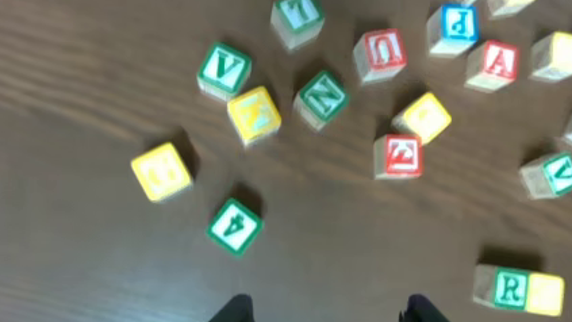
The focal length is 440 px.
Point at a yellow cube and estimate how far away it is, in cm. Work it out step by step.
Position in the image: (544, 295)
Edges: (543, 314), (548, 274)
Span in the image = sqrt((548 - 543)^2 + (314 - 274)^2) = 40 px
Physical span ≈ 3.1 cm
Depth = focal length * physical span / span in the image = 440 * 3.1 / 40 = 34.1 cm
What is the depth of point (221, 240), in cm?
30.1
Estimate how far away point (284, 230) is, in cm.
34.0
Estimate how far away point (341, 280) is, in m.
0.34
